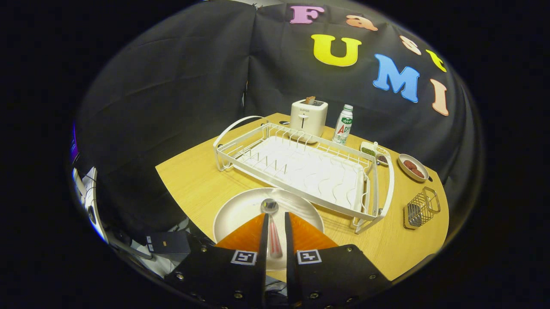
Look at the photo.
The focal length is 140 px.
the empty white dish rack at pixel (300,170) camera range (millimetres)	410
the white plate at pixel (241,210) camera depth (millimetres)	258
the white plate at pixel (241,210) to the empty white dish rack at pixel (300,170) straight line (millimetres)	223
the surface at (291,88) vs the surface at (294,107) farther	surface at (291,88)
sensor-to-surface at (280,86) distance (millimetres)	840
real distance the surface at (194,175) to the surface at (294,107) (millimetres)	433
the surface at (265,114) distance to camera (millimetres)	1006
